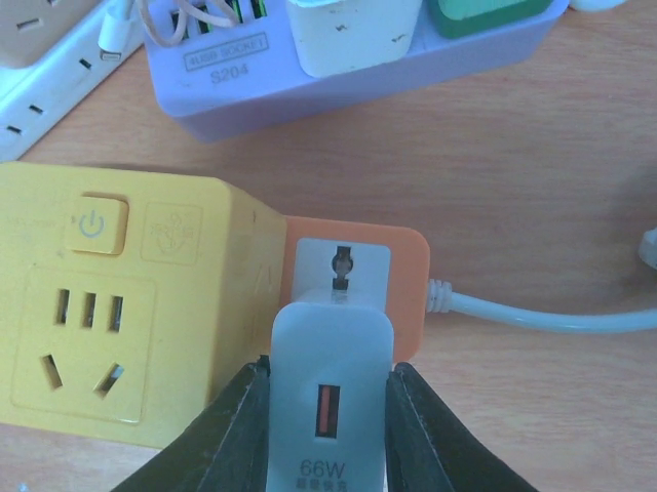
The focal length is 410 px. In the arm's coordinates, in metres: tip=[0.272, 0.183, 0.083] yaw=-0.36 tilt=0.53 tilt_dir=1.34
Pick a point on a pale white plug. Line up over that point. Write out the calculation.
Pale white plug: at (332, 338)
Going straight down, the gripper lands at: (328, 385)
Error right in the picture ≈ 0.001 m
Error up in the picture ≈ 0.013 m
Picture right, in the arm's axes = (cos(yaw), sin(yaw)) = (cos(-0.36), sin(-0.36)) = (0.936, -0.352)
Picture up, in the arm's axes = (-sin(yaw), cos(yaw)) = (0.352, 0.936)
Move = error right · picture right + error up · picture up = 0.001 · (0.936, -0.352) + 0.013 · (0.352, 0.936) = (0.006, 0.012) m
Goal = tip + move = (0.272, 0.183) + (0.006, 0.012) = (0.278, 0.195) m
Length of the move = √(0.006² + 0.012²) = 0.013 m
Lined up to begin with (within 0.02 m)? 0.013 < 0.02, so yes
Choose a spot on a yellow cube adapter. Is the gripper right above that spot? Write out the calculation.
Yellow cube adapter: at (140, 286)
Going straight down, the gripper lands at: (328, 385)
Error right in the picture ≈ -0.039 m
Error up in the picture ≈ 0.024 m
Picture right, in the arm's axes = (cos(yaw), sin(yaw)) = (cos(-0.36), sin(-0.36)) = (0.936, -0.352)
Picture up, in the arm's axes = (-sin(yaw), cos(yaw)) = (0.352, 0.936)
Move = error right · picture right + error up · picture up = -0.039 · (0.936, -0.352) + 0.024 · (0.352, 0.936) = (-0.028, 0.036) m
Goal = tip + move = (0.272, 0.183) + (-0.028, 0.036) = (0.244, 0.219) m
Length of the move = √((-0.028)² + 0.036²) = 0.046 m
Lined up (within 0.02 m)? 0.046 ≥ 0.02, so no
